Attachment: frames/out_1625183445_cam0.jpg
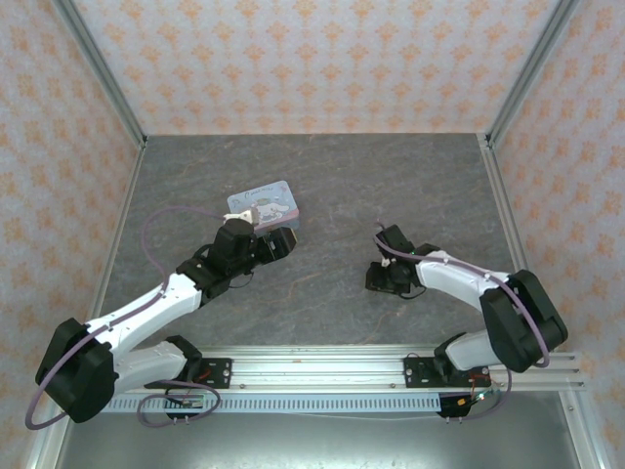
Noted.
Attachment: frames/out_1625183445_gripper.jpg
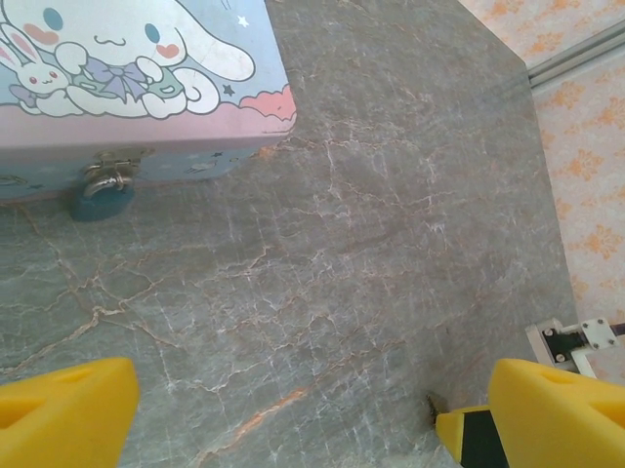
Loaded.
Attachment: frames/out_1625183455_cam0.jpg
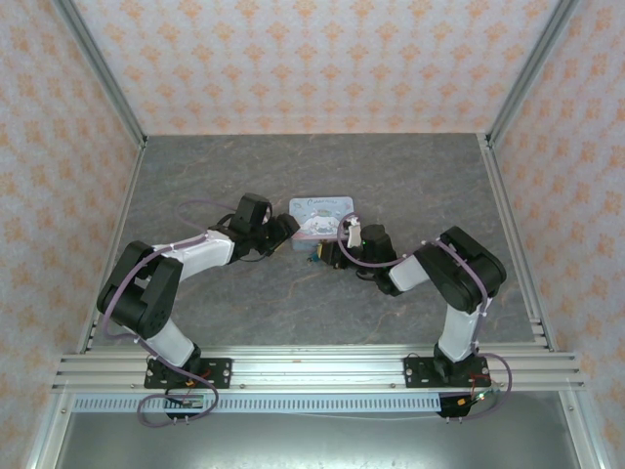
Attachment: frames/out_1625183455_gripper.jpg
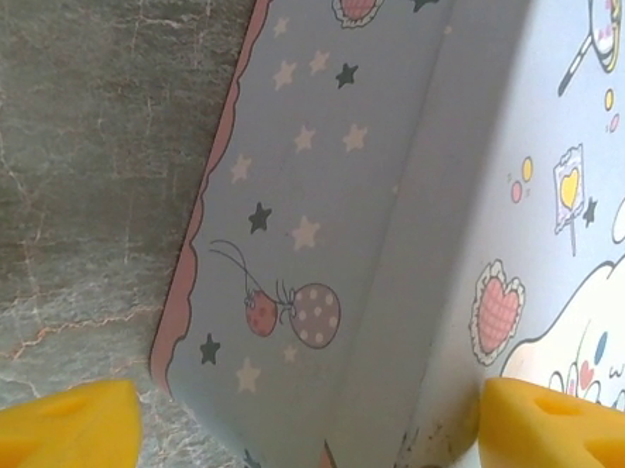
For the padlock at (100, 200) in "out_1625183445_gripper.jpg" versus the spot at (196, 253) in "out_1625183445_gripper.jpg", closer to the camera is the padlock at (100, 200) in "out_1625183445_gripper.jpg".
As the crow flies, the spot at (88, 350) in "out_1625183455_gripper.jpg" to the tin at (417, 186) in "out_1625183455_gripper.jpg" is 0.083 m.
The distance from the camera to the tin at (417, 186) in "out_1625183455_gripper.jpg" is 0.089 m.
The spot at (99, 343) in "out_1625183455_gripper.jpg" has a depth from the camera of 0.126 m.
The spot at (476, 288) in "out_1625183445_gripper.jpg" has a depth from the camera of 0.412 m.
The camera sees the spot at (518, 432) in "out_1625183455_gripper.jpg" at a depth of 0.079 m.
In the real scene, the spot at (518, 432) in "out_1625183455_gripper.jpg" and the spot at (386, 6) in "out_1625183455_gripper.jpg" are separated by 0.075 m, point to point.
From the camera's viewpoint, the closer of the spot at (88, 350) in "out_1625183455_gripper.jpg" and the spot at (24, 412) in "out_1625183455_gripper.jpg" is the spot at (24, 412) in "out_1625183455_gripper.jpg".
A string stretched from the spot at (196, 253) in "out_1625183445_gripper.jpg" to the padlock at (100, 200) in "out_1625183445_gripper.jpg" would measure 0.065 m.
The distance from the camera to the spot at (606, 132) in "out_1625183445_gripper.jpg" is 0.658 m.
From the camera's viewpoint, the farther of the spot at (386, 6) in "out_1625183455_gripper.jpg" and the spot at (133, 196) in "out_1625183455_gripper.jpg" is the spot at (133, 196) in "out_1625183455_gripper.jpg".
